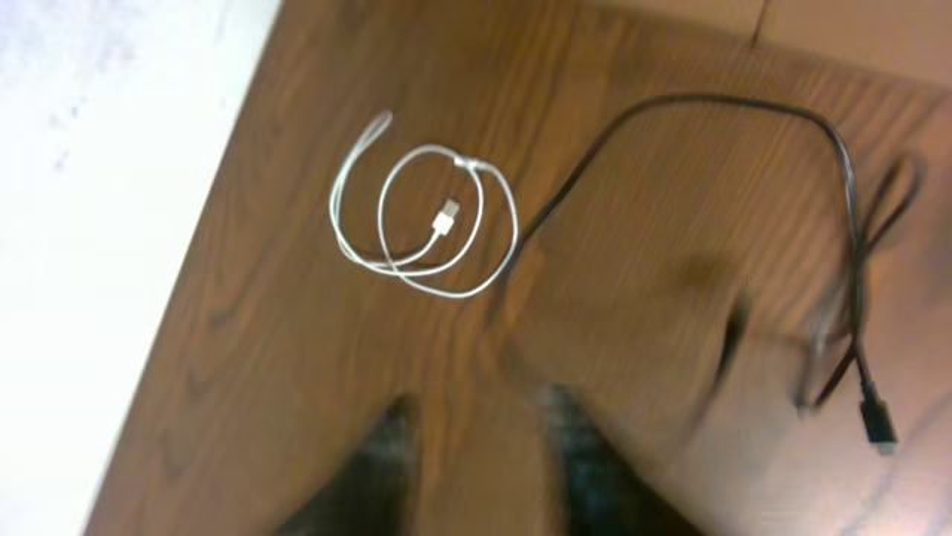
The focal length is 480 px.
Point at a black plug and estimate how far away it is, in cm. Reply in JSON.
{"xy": [881, 432], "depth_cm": 26.6}
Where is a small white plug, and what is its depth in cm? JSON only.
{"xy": [444, 218], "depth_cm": 38.5}
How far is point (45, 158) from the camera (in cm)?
36.7
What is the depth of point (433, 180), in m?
0.393
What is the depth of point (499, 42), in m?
0.377
